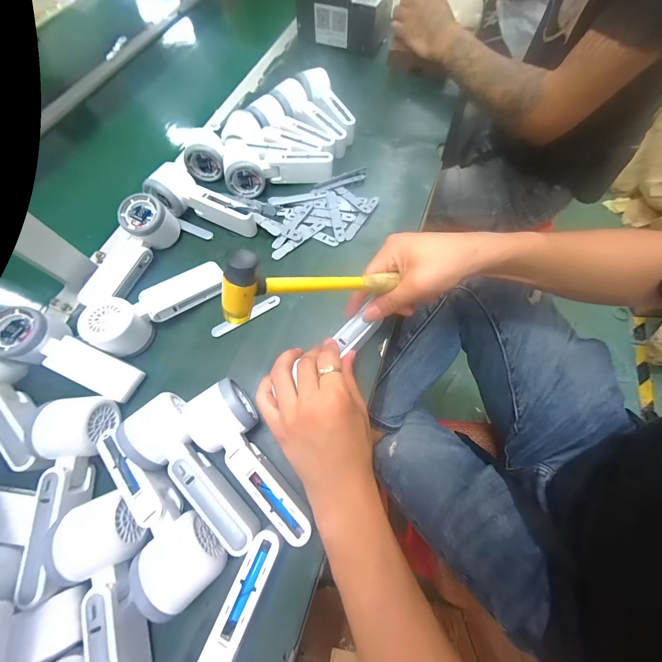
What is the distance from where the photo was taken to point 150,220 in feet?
1.230

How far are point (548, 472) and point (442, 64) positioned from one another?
0.715 m

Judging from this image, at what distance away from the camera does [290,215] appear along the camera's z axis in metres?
0.434

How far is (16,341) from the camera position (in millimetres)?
309

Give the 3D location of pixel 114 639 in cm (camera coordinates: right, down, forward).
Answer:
(-16.7, 23.9, 21.9)

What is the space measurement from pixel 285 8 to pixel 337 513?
159.7 centimetres

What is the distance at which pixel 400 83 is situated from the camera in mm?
597

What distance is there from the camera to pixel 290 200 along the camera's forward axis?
0.451 metres

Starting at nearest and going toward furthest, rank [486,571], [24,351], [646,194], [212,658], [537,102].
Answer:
[212,658], [24,351], [486,571], [537,102], [646,194]

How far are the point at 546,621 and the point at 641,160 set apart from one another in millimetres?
1866

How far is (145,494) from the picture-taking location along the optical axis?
25.6 cm

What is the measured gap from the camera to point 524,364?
405mm

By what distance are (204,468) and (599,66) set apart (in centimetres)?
69.4

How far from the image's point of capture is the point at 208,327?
0.381 meters

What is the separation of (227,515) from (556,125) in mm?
696

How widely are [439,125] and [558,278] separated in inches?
15.48

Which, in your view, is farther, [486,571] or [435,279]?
[486,571]

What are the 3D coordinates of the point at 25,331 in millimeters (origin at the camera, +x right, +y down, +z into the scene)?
(-340, 0, 315)

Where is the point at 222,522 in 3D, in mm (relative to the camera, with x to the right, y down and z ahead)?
(-95, 169, 249)

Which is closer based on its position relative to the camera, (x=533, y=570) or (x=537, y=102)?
(x=533, y=570)

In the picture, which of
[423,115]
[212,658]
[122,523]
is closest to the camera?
[212,658]

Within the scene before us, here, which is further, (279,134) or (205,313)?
(279,134)

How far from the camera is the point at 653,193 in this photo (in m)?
1.192
